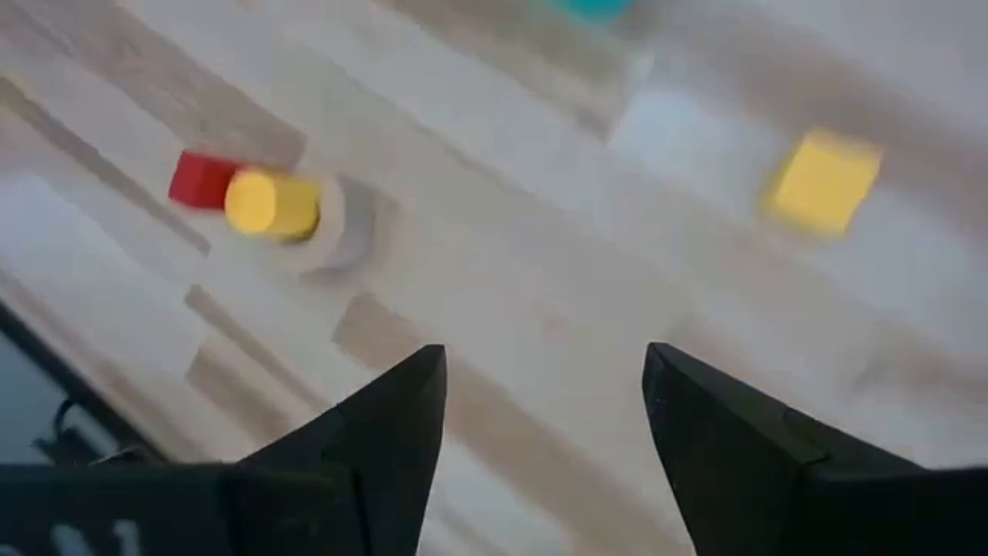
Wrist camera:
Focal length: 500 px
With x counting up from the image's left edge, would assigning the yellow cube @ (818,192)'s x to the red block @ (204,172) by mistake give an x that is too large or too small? Too large
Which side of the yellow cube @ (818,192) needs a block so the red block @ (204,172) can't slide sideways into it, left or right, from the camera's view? Left
